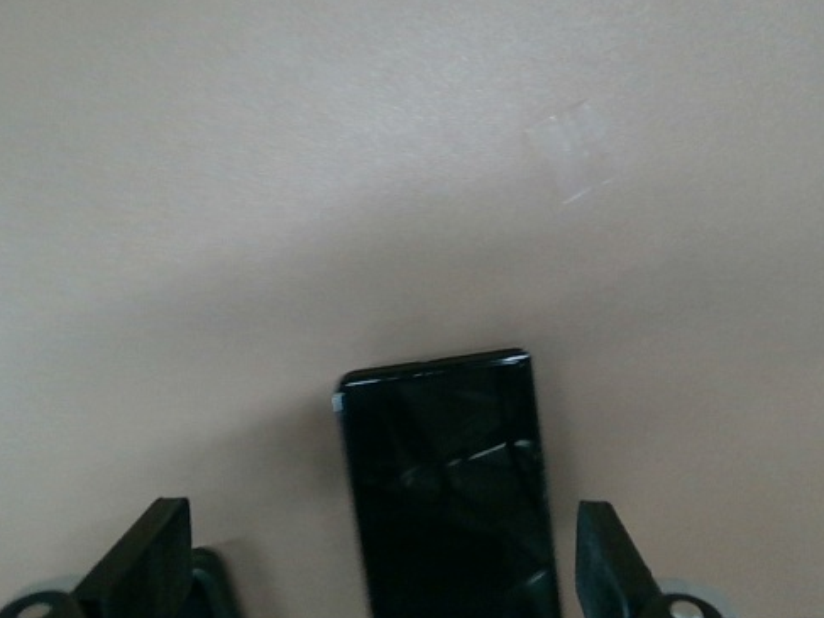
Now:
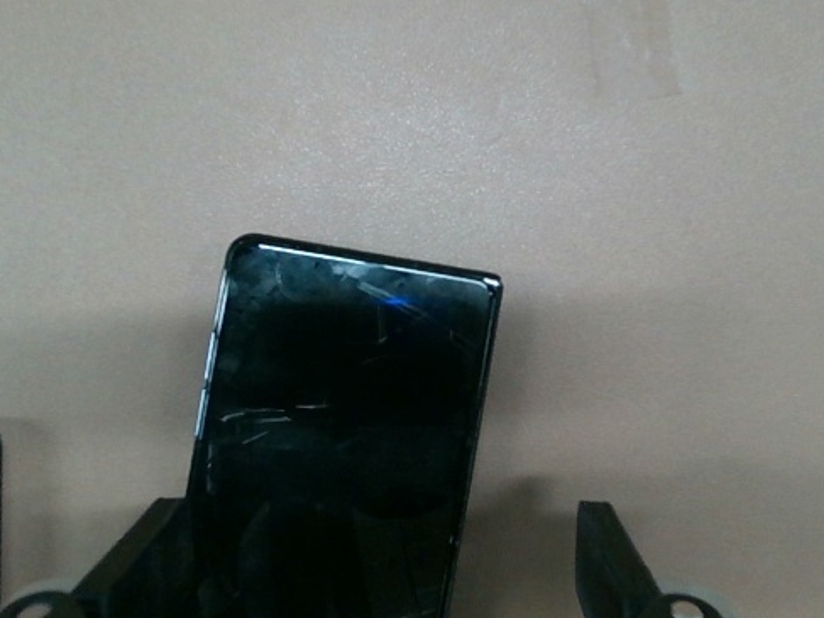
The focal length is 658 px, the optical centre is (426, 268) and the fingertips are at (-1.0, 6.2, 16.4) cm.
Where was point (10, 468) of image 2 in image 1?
[238, 577]
